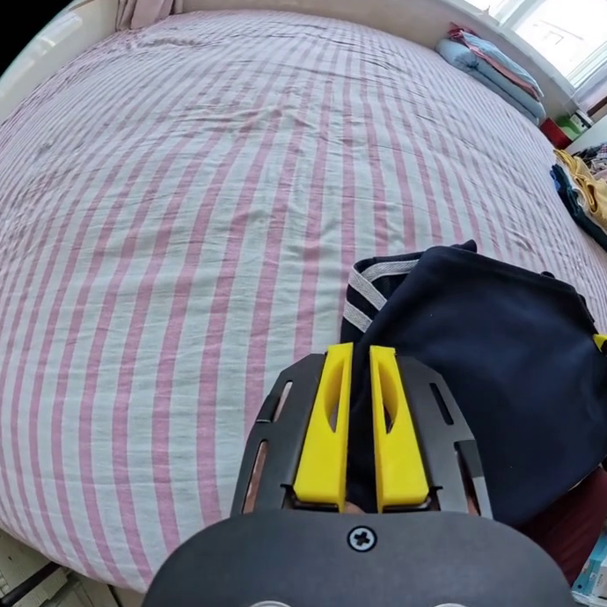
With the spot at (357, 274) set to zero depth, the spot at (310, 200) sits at 6.1 cm.
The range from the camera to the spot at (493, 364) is 22.7 cm.
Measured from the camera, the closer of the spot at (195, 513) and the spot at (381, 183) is the spot at (195, 513).
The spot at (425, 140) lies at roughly 41.7 cm from the camera.
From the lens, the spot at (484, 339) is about 24.2 cm away.
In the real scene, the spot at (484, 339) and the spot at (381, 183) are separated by 25.9 cm, point to point.
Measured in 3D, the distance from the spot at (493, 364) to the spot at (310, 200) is 30.2 cm.
